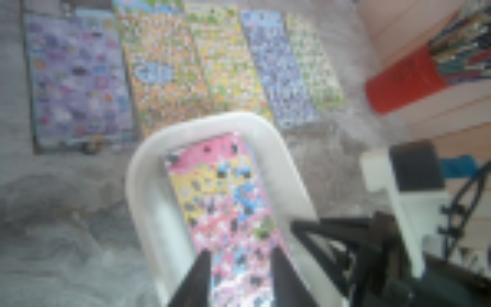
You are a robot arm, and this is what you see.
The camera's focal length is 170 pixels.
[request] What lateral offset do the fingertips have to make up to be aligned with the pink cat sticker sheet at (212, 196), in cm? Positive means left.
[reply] 3.2
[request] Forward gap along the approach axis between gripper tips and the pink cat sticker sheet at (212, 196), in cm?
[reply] 8.5
